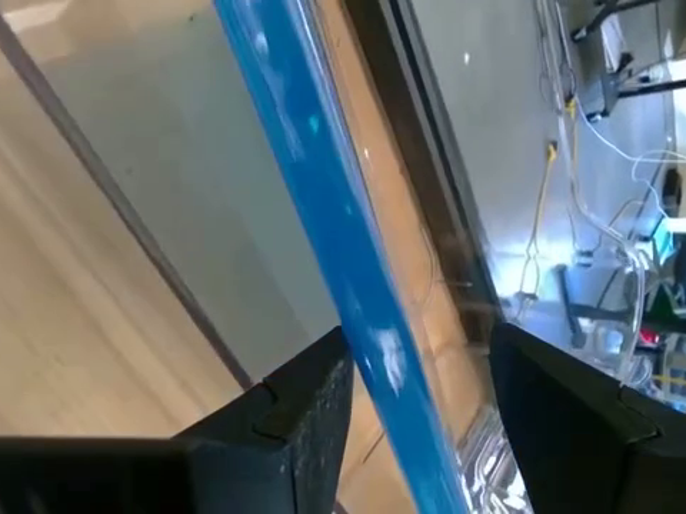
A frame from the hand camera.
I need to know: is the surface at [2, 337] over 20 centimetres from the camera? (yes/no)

no

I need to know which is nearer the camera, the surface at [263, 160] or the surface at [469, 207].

surface at [263, 160]

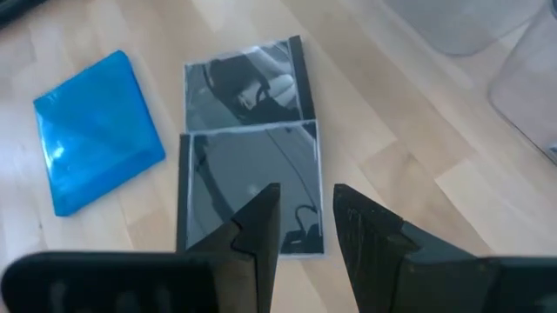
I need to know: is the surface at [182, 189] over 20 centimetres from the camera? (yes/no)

yes

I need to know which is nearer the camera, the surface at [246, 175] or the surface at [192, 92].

surface at [246, 175]

